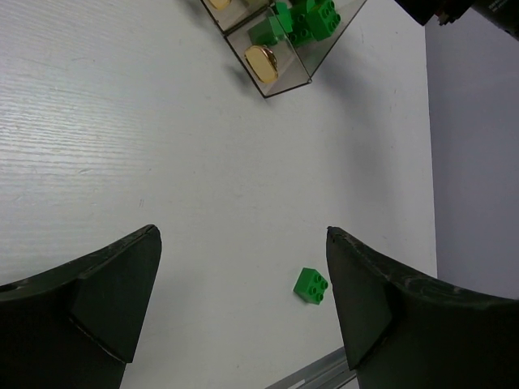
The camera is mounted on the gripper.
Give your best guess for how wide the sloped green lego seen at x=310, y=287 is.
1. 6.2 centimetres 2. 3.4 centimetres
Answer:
2.
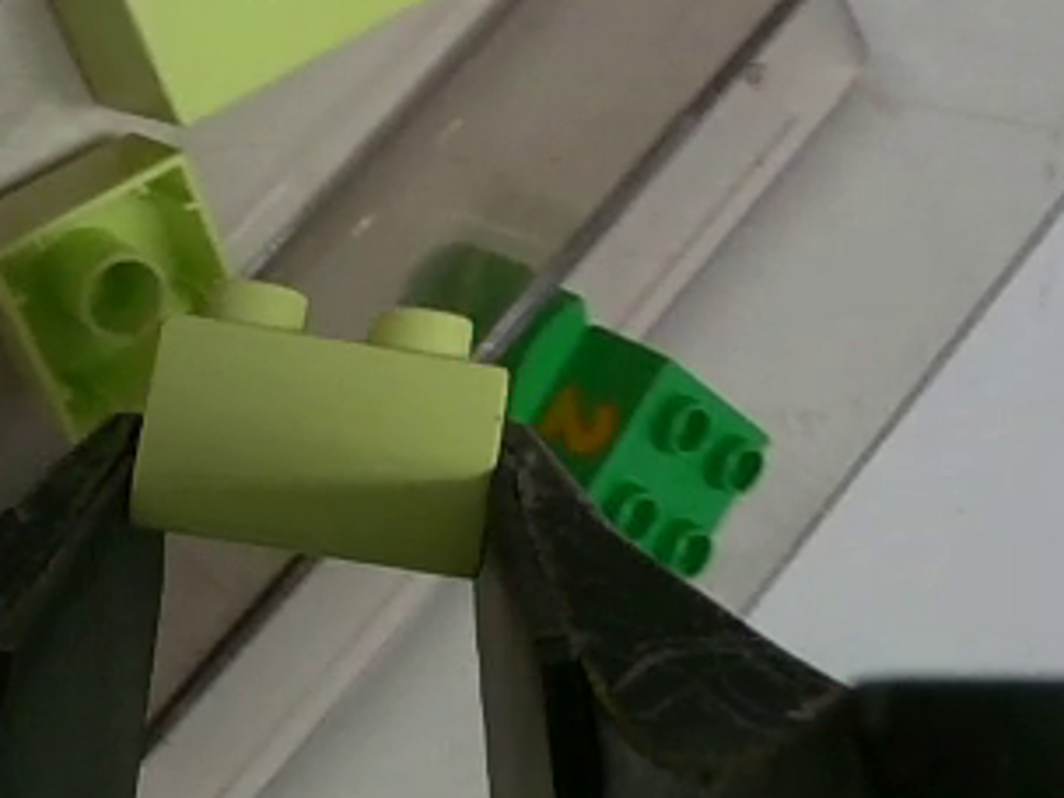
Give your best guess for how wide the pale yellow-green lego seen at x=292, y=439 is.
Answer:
2.0 centimetres
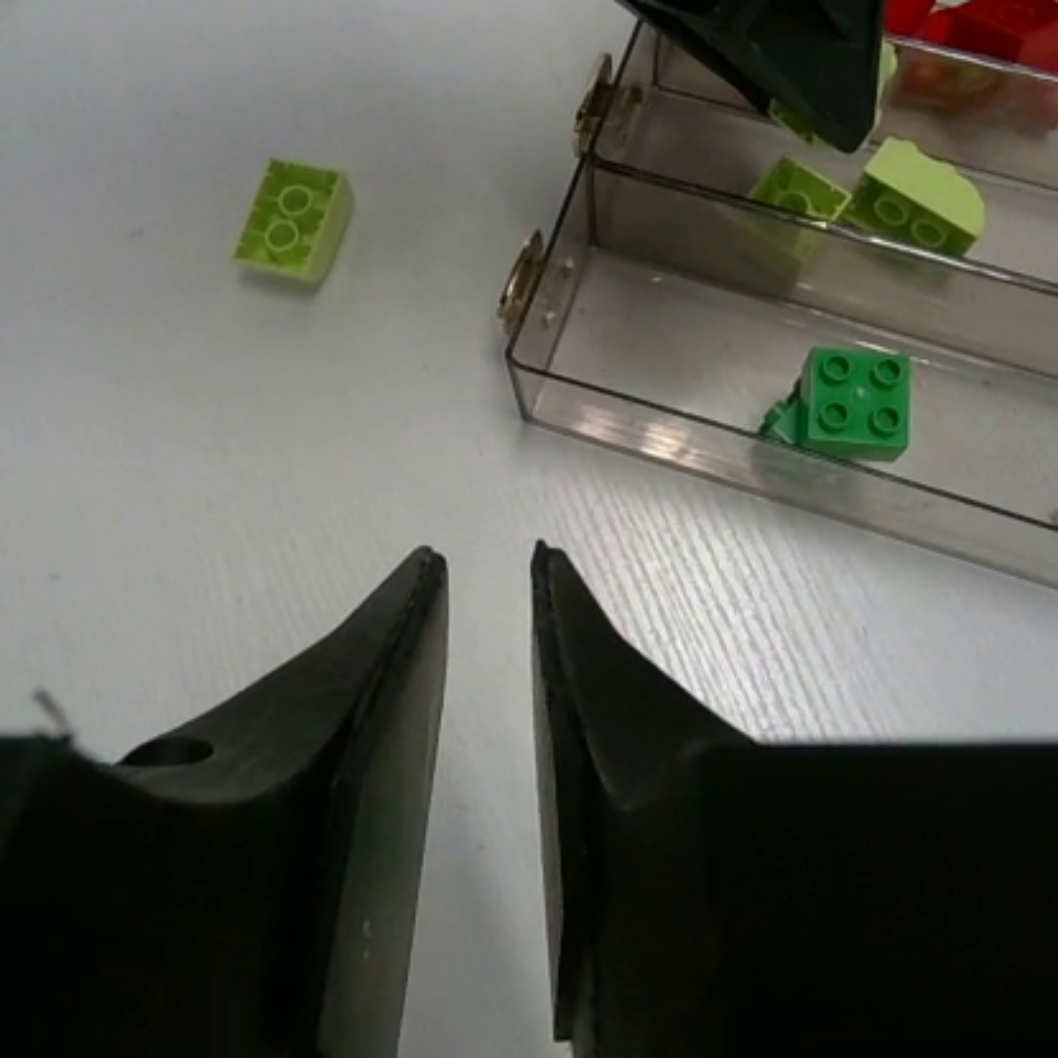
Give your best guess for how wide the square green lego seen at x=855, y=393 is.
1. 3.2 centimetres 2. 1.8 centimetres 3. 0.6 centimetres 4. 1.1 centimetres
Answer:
1.
